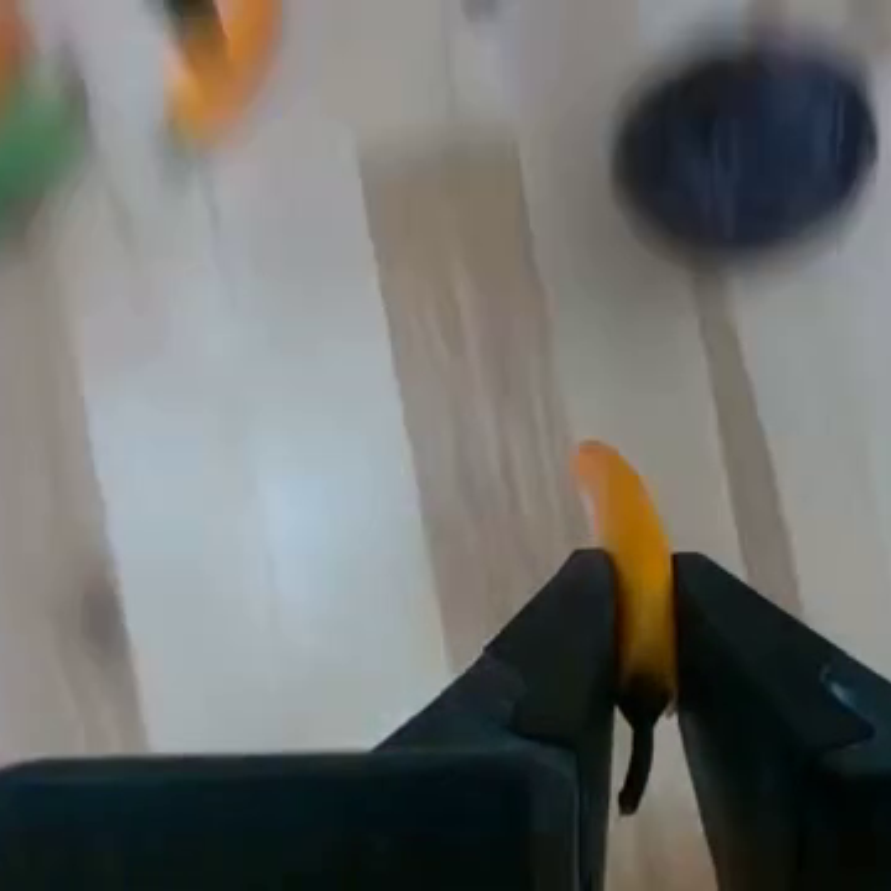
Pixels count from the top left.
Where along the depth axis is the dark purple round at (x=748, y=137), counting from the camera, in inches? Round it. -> 7
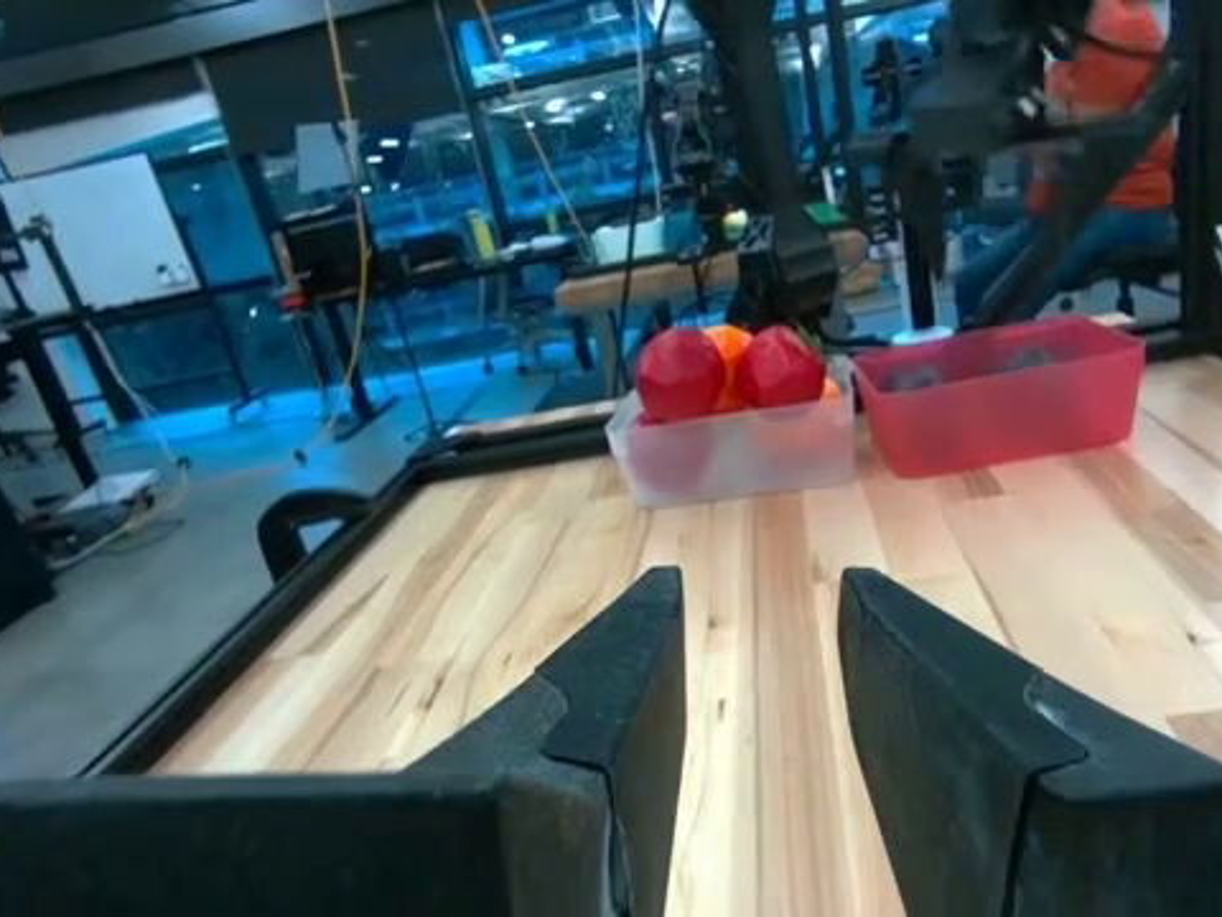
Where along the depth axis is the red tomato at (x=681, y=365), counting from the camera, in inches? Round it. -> 23
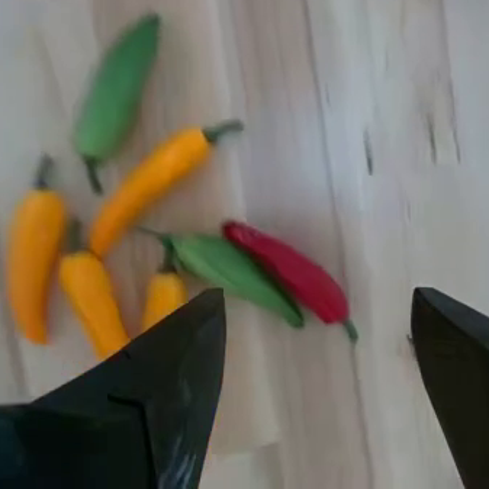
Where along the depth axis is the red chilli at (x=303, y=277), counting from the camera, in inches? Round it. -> 7
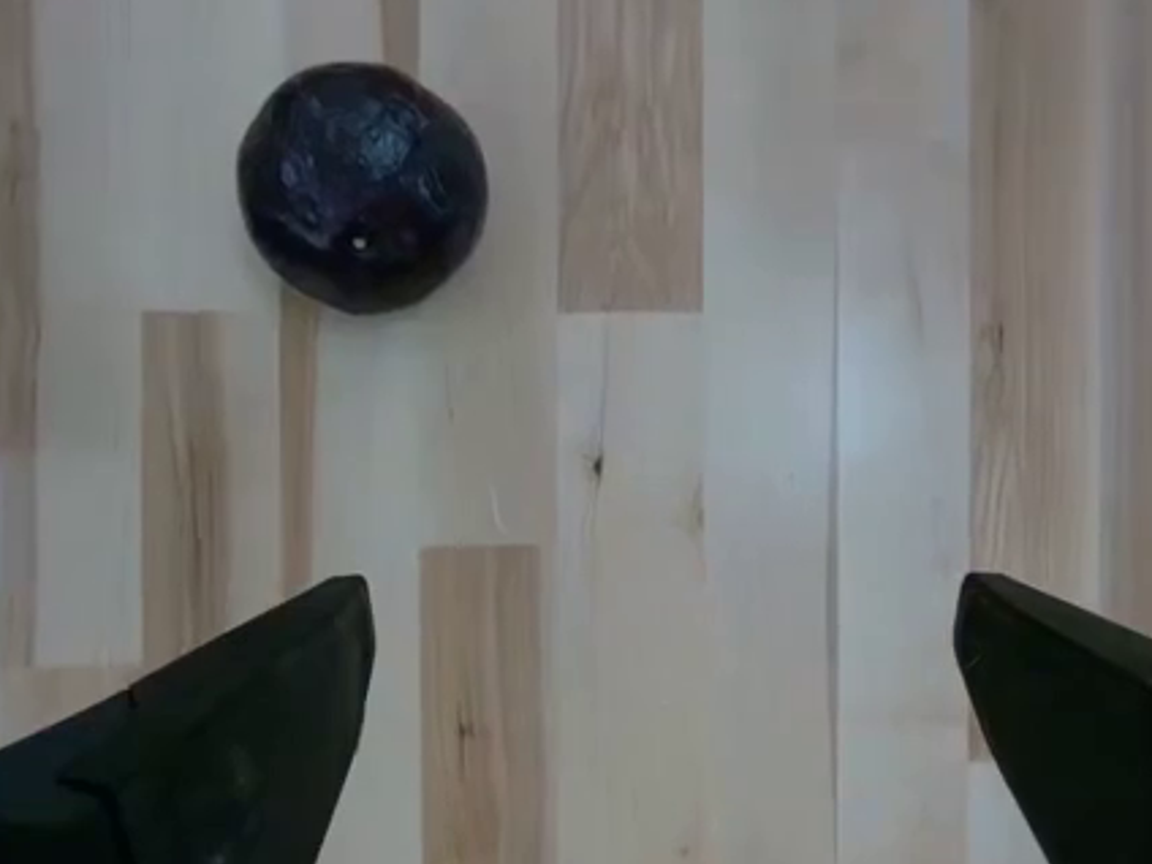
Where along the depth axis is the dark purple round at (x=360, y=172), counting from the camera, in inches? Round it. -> 9
